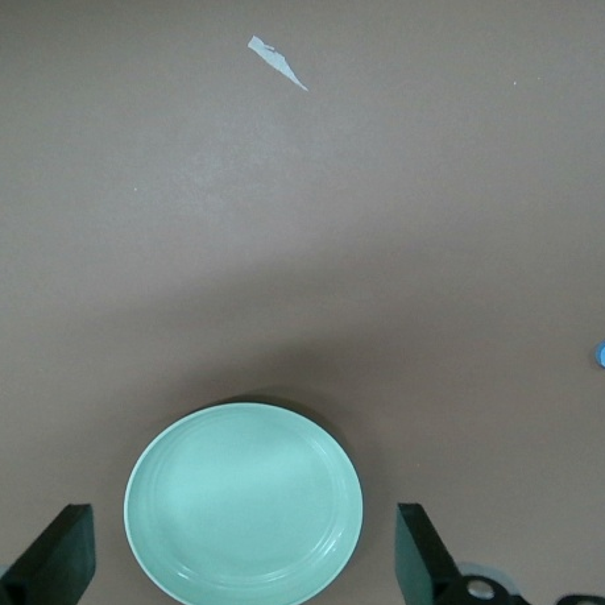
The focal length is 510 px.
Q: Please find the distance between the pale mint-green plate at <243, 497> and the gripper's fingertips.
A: 292 millimeters in a straight line.
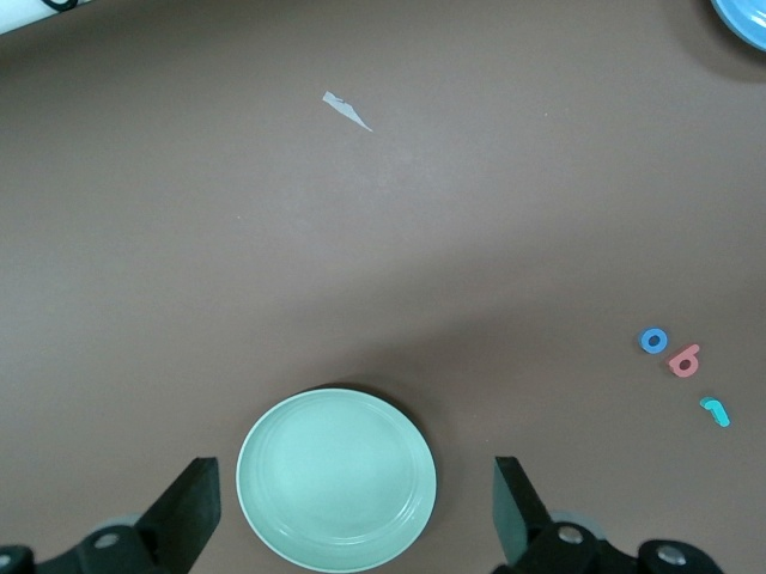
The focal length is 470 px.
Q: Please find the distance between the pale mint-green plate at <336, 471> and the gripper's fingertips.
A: 336 millimeters in a straight line.
